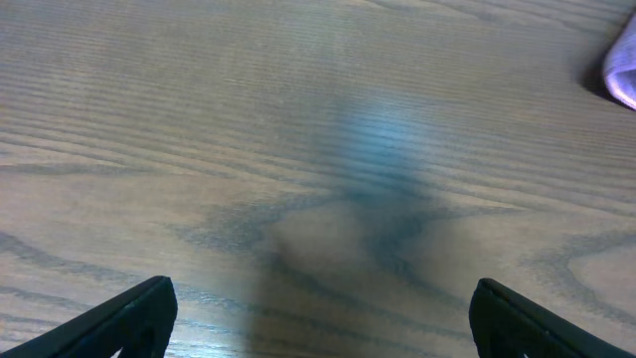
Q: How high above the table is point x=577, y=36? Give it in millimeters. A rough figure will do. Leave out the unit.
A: 0
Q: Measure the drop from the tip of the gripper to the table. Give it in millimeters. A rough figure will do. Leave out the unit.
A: 98
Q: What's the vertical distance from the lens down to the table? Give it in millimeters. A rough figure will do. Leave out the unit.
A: 199
